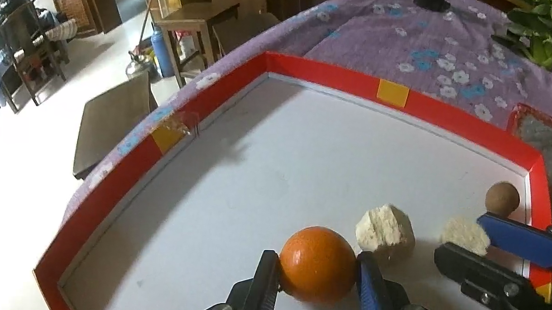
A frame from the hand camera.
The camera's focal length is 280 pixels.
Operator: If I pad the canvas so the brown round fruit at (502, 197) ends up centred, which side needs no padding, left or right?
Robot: left
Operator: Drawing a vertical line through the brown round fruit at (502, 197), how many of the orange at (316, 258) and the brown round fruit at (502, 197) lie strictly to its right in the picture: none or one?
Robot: none
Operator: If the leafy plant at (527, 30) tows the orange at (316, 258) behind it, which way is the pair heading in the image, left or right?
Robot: right
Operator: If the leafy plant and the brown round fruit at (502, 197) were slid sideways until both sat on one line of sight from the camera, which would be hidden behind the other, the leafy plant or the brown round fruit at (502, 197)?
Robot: the leafy plant
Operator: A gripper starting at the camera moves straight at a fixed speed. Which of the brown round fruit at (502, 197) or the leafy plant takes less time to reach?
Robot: the brown round fruit
